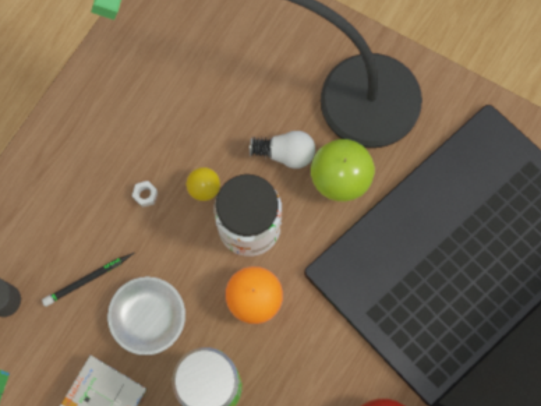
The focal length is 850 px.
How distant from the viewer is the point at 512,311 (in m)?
0.970

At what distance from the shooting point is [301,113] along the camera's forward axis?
1.045 m

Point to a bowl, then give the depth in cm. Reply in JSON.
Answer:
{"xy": [147, 316], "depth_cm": 97.6}

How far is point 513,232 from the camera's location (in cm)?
99.4

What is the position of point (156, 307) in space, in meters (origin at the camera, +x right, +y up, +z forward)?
(-0.132, -0.121, 0.978)

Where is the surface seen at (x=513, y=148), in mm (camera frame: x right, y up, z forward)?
(282, 64, 1020)

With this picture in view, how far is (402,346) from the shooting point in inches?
37.76

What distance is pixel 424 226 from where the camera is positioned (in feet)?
3.267

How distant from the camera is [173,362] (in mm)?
966

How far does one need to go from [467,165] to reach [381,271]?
0.163 metres

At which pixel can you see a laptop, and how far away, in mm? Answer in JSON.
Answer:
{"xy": [512, 285], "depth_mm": 977}

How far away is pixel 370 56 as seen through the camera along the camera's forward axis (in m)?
0.918

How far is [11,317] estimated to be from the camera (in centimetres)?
97.9
